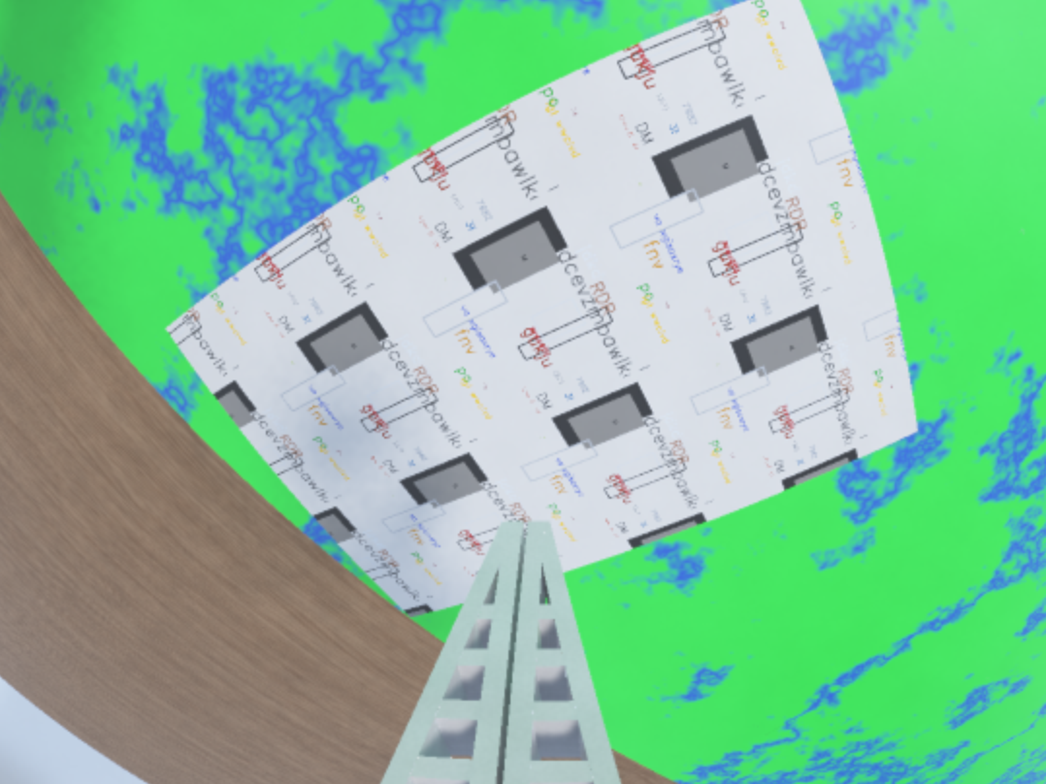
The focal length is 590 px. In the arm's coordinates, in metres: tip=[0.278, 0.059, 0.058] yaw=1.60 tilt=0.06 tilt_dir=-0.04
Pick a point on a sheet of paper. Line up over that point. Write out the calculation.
Sheet of paper: at (577, 315)
Where the gripper would land: (547, 308)
Offset right in the picture ≈ 0.011 m
Offset up in the picture ≈ -0.003 m
Picture right, in the arm's axes = (cos(yaw), sin(yaw)) = (cos(1.60), sin(1.60)) = (-0.029, 1.000)
Picture up, in the arm's axes = (-sin(yaw), cos(yaw)) = (-1.000, -0.029)
Move = offset right × picture right + offset up × picture up = 0.011 × (-0.029, 1.000) + (-0.003) × (-1.000, -0.029) = (0.003, 0.011) m
Goal = tip + move = (0.278, 0.059) + (0.003, 0.011) = (0.281, 0.070) m
Length of the move = √(0.003² + 0.011²) = 0.011 m
Lined up to begin with (within 0.02 m)? 0.011 < 0.02, so yes
